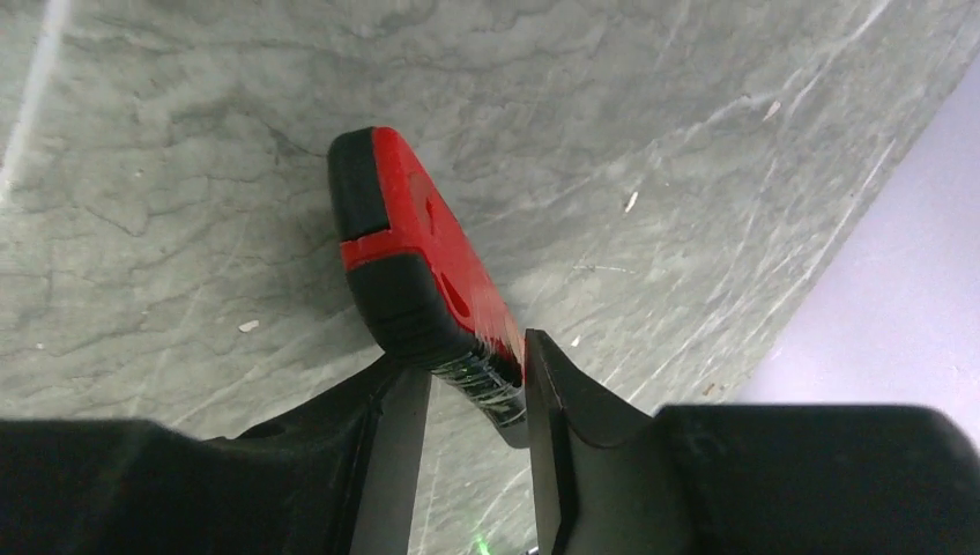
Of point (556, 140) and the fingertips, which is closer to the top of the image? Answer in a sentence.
Point (556, 140) is nearer the top of the image than the fingertips.
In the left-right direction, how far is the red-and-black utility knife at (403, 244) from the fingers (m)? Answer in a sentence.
The horizontal offset in the image from the tool tip to the red-and-black utility knife at (403, 244) is 0.011 m to the left.
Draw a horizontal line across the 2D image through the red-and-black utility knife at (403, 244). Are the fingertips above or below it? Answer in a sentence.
In the 2D image, the fingertips are below the red-and-black utility knife at (403, 244).
